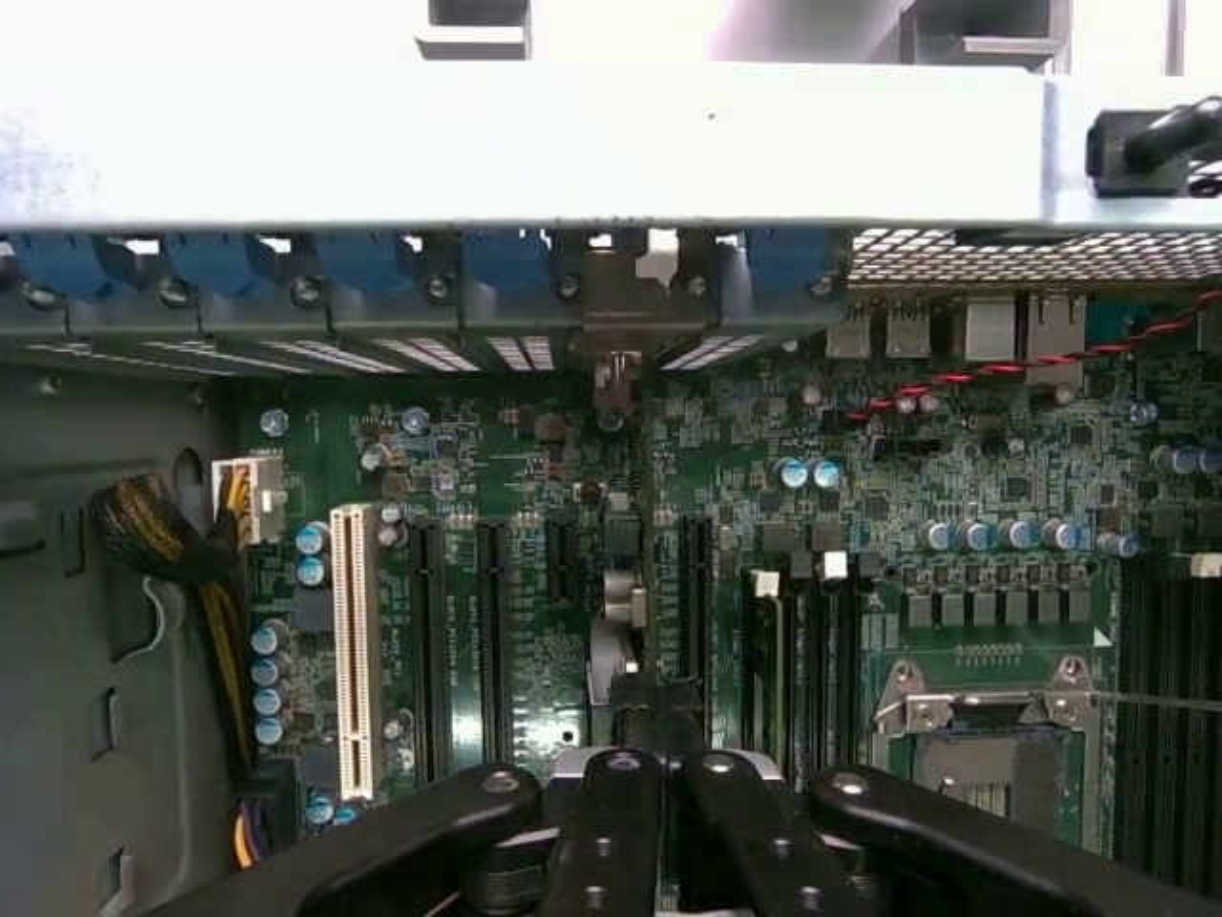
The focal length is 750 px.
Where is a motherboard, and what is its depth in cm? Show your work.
Location: (888, 587)
Edges: (248, 577), (1121, 597)
Span in pixels = √((1121 - 248)² + (597 - 577)²) = 873 px
Real span ≈ 27.5 cm
Distance from the camera = focal length · real span / span in pixels = 750 · 27.5 / 873 = 23.6 cm
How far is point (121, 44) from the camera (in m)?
0.231
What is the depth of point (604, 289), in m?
0.119
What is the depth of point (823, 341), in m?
0.220
